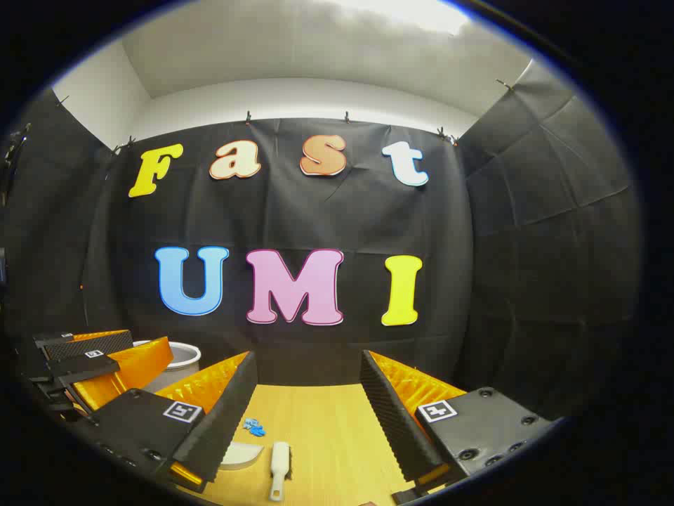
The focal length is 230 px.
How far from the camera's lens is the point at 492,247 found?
0.805 meters

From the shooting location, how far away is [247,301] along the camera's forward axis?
0.787 m

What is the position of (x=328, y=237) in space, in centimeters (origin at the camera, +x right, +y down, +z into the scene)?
(-3.0, -7.0, 87.4)

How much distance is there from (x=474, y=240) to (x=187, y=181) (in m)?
1.419

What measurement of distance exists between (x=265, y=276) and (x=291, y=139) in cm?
76.2

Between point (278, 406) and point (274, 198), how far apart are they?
2.879 feet

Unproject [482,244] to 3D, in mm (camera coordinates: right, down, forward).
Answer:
(670, -49, 872)

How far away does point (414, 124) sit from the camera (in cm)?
118.9

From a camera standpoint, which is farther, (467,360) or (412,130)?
(412,130)

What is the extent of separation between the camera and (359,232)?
0.895 meters

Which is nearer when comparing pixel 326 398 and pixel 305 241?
pixel 326 398

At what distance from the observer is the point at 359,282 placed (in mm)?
851

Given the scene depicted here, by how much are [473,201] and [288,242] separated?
915 mm

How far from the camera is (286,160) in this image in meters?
0.934

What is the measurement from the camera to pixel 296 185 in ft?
2.977

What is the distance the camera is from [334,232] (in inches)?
34.72

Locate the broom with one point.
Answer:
[279,464]
